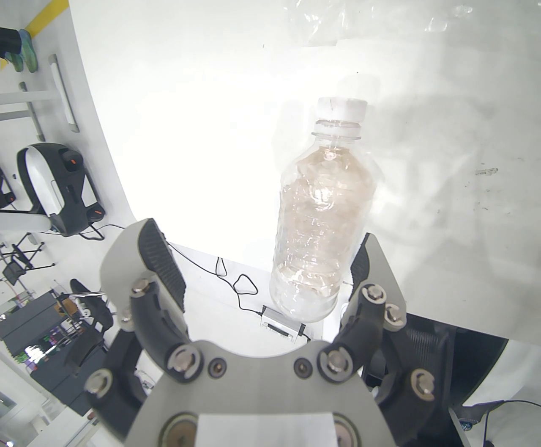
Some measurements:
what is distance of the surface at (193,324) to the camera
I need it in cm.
about 187.8 centimetres
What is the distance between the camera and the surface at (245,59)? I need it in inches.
about 6.3 inches
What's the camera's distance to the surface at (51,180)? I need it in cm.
about 128.6 centimetres
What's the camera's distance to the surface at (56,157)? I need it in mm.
about 1320 millimetres
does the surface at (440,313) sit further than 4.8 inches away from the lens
yep
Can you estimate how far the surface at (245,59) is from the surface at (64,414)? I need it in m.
about 6.590 metres
